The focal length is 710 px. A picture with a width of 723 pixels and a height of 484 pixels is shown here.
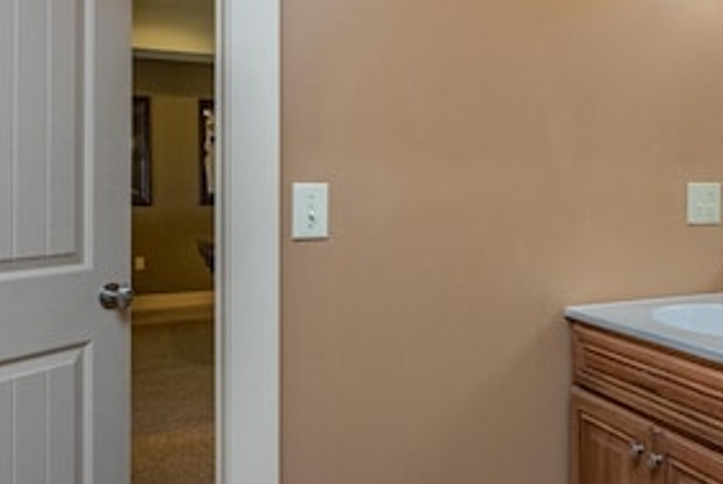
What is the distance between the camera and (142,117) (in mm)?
7202

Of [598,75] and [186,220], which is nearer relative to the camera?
[598,75]

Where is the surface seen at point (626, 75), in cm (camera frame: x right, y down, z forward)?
(68, -43, 172)

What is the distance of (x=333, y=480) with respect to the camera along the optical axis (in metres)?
1.56

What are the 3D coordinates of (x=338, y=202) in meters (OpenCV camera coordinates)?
(-0.03, -0.08, 1.54)

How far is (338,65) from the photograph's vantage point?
1.53m

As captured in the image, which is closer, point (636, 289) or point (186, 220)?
point (636, 289)

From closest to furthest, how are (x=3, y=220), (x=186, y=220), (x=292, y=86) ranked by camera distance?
(x=292, y=86) < (x=3, y=220) < (x=186, y=220)

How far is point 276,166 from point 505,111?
0.55 m

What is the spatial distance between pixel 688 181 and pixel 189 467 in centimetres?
244

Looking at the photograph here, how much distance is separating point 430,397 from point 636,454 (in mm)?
472

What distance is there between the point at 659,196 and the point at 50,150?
4.88 ft

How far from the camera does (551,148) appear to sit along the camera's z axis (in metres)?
1.67

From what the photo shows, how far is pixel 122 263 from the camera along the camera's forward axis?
2017 mm

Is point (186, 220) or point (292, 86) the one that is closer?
point (292, 86)

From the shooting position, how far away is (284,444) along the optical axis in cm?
152

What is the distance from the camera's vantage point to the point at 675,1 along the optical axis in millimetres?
1752

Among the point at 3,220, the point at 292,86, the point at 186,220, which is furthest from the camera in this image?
the point at 186,220

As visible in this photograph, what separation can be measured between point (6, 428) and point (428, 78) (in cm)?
121

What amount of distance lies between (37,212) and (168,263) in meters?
5.62

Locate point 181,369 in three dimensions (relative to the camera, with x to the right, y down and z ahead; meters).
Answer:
(-1.10, 0.83, 5.03)

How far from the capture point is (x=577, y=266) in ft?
5.57

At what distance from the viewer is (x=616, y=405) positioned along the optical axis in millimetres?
1503
